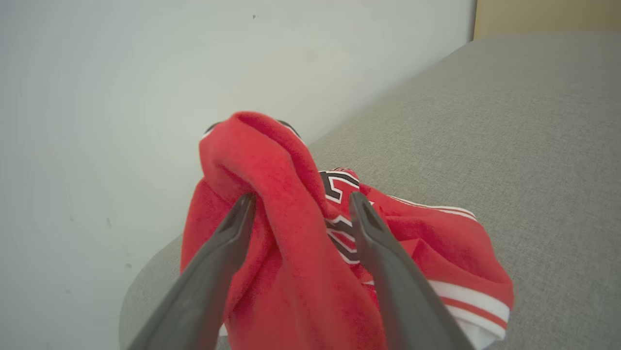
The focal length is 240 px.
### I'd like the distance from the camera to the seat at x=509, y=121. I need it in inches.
10.2

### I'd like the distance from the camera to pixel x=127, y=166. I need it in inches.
14.2

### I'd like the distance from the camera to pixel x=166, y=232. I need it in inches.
17.3

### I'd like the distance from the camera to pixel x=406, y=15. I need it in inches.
21.3

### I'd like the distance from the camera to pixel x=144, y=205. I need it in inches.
15.7

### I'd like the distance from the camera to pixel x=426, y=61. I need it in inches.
25.5

